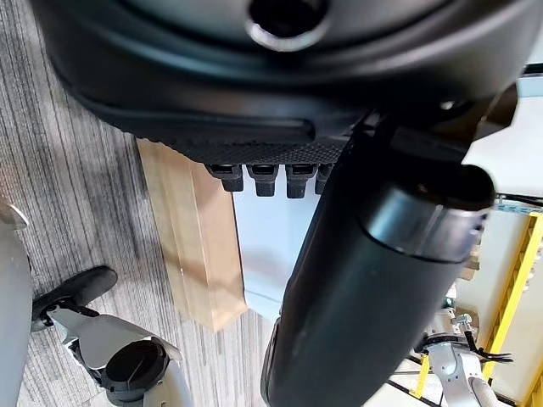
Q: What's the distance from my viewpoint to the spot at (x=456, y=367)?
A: 38.7 cm or so.
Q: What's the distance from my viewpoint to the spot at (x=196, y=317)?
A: 67.8 cm or so.
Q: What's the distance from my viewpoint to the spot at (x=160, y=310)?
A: 71.9 cm or so.
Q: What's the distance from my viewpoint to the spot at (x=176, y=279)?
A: 68.5 cm or so.
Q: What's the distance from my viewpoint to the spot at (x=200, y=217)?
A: 53.4 cm or so.
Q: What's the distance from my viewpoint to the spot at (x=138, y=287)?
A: 65.6 cm or so.
